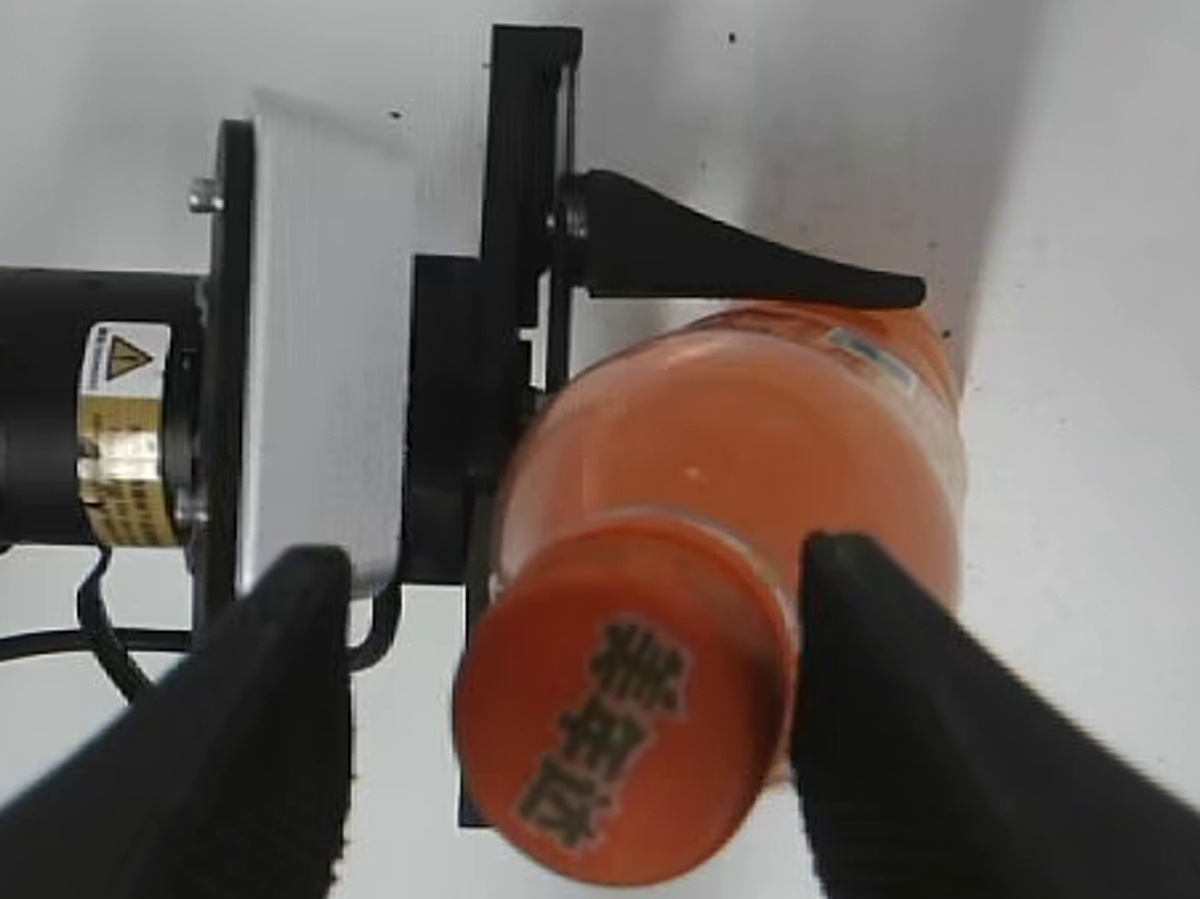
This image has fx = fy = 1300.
Query: Give the true size of the label @ (118, 413) along its longest axis. Report lengths in cm. Answer in JSON.
Result: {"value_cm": 4}
Query: When you look at this photo, can you tell me which of the two, the orange cap or the warning triangle, is positioned farther away from the camera that took it? Answer in JSON.
Result: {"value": "warning triangle"}
Query: Planning a pinch grasp on the orange cap: how wide is it, in cm? Answer in JSON.
Result: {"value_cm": 3}
Query: Would the label @ (118, 413) make it through a 2.7 centimeters-wide passage? Answer in JSON.
Result: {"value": true}
